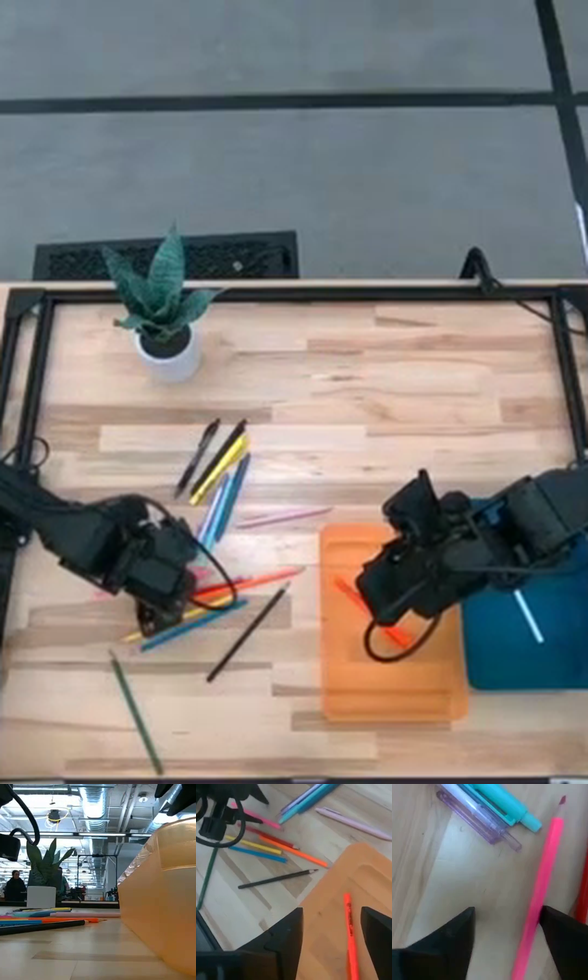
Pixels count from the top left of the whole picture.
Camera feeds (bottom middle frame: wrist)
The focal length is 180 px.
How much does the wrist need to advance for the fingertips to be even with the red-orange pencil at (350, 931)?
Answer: Still 5.1 inches.
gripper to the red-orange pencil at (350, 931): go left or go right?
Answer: Right, I think.
